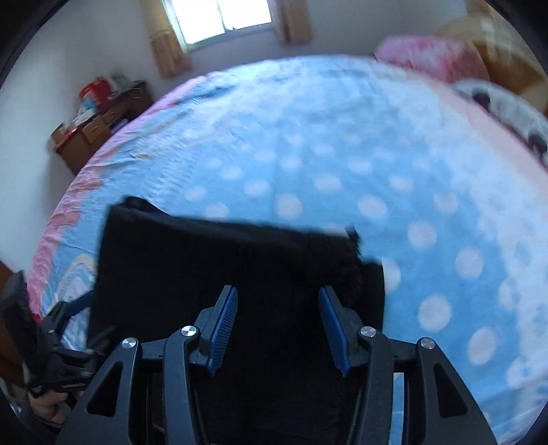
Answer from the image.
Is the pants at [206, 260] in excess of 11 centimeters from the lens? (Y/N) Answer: Y
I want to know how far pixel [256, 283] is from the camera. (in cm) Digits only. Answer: 14.5
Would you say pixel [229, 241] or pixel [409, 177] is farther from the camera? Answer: pixel [409, 177]
